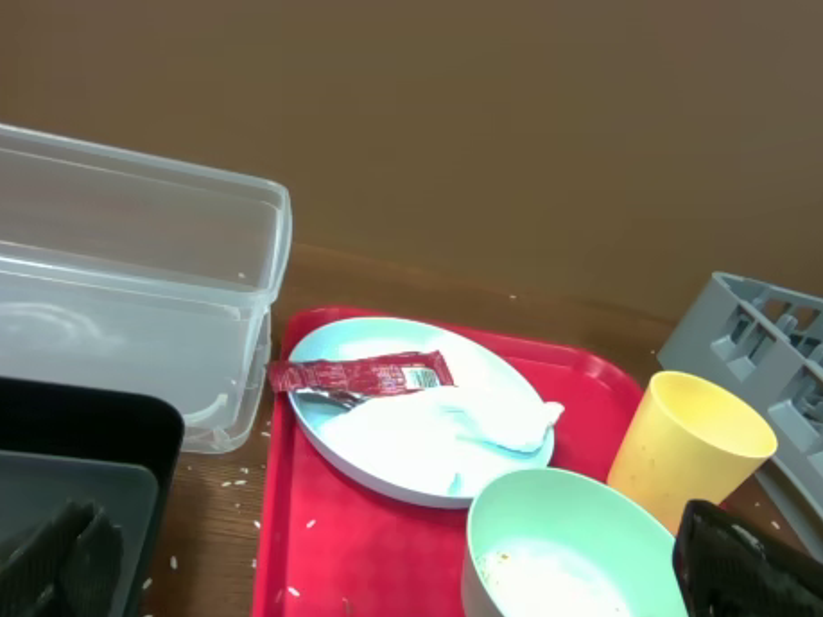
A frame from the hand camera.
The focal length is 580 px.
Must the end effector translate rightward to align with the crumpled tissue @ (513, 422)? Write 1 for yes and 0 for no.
1
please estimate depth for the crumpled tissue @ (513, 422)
0.398 m
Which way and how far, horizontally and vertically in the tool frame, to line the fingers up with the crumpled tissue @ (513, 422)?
0.080 m to the right / 0.163 m down
